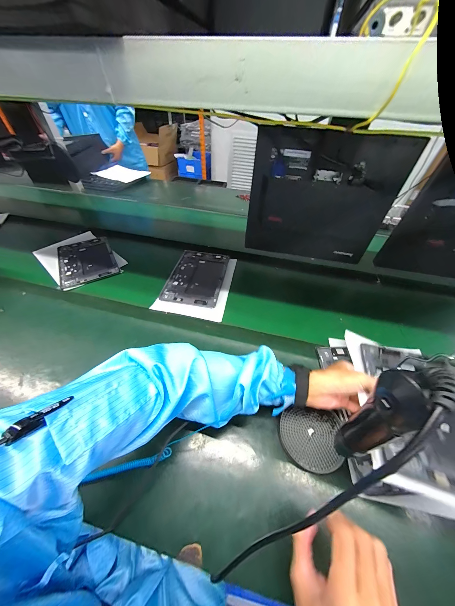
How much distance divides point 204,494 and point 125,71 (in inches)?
22.54

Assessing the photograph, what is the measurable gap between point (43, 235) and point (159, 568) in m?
1.20

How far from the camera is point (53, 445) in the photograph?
173mm

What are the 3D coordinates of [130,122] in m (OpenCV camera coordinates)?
(-0.678, -1.260, 1.416)

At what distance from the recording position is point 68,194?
116.9 centimetres

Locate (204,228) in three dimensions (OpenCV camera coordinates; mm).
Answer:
(-112, -357, 970)

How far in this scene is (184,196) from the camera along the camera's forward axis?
1136 mm

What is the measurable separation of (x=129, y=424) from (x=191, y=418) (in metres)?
0.11

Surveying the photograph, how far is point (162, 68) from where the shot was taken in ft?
0.71

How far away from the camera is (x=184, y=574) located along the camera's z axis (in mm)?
354

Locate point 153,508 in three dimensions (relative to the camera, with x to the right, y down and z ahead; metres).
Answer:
(-0.114, 0.315, 0.311)

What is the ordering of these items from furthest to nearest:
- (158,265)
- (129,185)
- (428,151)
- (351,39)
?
(129,185) → (158,265) → (428,151) → (351,39)

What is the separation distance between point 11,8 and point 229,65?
18.3 centimetres

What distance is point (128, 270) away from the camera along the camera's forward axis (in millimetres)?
688

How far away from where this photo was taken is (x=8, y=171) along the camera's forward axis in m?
1.31

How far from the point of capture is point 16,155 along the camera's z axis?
42.24 inches

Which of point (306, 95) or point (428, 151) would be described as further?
point (428, 151)

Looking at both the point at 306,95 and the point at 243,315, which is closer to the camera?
the point at 306,95

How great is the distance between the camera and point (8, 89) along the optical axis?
268 mm

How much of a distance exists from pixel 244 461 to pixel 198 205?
3.690 ft

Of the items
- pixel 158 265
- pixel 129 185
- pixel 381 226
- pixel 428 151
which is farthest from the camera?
pixel 129 185

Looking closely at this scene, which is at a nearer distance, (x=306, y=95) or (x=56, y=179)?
(x=306, y=95)

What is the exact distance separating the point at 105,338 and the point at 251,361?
15.39 inches
